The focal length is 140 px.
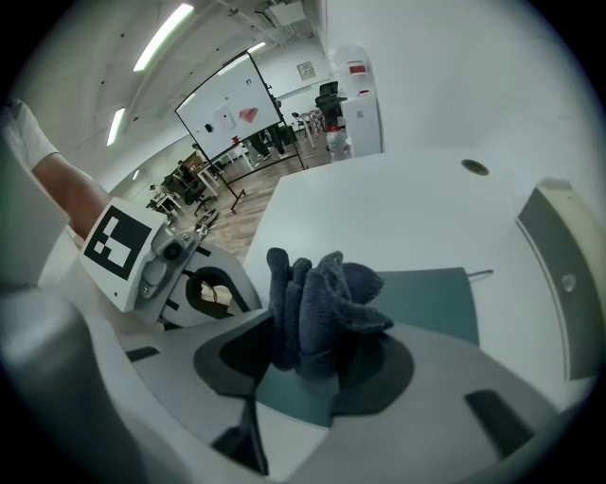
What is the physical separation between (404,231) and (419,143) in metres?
0.732

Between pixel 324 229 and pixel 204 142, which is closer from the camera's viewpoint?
pixel 324 229

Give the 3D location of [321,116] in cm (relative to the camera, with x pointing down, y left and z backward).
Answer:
(-199.8, -29.0, -190.6)

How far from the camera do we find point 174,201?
3406mm

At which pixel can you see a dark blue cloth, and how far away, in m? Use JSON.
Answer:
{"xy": [317, 303], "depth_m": 0.078}

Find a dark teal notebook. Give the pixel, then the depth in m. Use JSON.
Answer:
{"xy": [427, 297], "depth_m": 0.101}

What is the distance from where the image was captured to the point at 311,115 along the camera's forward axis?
210.1cm

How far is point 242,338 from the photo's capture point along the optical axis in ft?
0.217

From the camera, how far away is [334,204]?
0.249 meters

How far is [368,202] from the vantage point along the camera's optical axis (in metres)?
0.221

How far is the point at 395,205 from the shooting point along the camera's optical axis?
0.648ft

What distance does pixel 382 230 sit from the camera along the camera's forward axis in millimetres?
181

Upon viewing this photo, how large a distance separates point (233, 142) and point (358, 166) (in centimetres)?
184.7

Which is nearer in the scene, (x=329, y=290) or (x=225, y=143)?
(x=329, y=290)

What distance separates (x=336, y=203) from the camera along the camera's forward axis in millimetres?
248

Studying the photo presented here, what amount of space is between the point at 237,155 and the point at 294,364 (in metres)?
5.155

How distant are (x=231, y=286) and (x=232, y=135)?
197.5 cm

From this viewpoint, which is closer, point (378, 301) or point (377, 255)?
point (378, 301)

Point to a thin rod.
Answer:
[489, 271]

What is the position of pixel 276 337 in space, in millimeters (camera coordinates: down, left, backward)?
(69, 18, -86)
